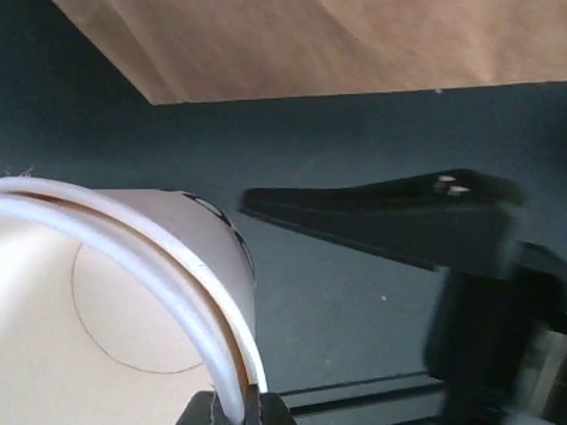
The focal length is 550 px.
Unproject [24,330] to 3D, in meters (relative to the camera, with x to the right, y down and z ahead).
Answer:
(-0.073, 0.033, 0.148)

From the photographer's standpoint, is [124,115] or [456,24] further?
[124,115]

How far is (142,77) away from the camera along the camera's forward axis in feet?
0.99

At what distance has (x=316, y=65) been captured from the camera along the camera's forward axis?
0.539ft

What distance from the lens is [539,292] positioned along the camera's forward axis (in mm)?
151

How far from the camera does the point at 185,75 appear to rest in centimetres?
25.2

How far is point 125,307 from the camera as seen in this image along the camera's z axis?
0.572ft

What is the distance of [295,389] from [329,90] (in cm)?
28.5

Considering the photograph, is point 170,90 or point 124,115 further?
point 124,115

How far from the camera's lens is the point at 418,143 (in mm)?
428

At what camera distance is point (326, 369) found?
1.353 ft

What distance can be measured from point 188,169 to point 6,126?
10.8cm

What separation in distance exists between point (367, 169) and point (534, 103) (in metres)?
0.18

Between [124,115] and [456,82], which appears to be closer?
[456,82]

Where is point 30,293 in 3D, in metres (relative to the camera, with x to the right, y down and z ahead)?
(-0.072, 0.023, 0.150)

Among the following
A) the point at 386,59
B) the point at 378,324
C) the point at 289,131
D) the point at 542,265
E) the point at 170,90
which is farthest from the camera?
the point at 378,324

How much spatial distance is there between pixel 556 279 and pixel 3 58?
0.28 m

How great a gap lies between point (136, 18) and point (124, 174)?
0.10 m

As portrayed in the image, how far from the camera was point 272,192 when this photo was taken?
173mm

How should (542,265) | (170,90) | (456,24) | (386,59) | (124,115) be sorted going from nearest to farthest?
(456,24) < (386,59) < (542,265) < (170,90) < (124,115)

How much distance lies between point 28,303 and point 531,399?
0.14m

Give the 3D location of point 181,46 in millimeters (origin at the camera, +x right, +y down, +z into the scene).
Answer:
(-43, -70, 231)

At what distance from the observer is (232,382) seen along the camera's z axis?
8.3cm
